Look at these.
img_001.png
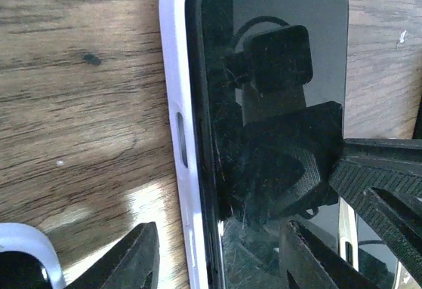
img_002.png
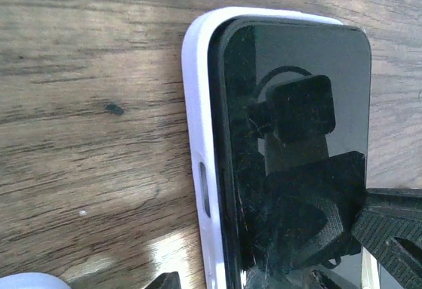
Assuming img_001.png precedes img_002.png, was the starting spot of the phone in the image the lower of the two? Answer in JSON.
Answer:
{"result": "no"}
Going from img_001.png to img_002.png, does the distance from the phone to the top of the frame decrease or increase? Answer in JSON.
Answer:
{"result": "increase"}
